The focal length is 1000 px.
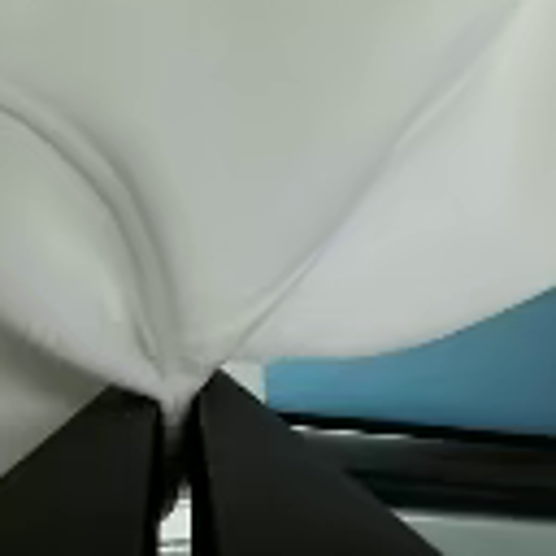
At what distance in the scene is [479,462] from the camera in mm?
304

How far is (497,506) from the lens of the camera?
0.306 m

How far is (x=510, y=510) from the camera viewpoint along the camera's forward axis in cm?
30.7

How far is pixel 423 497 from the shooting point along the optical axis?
0.988 feet

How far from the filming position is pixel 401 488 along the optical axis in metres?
0.300

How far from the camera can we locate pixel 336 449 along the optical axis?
0.294 metres
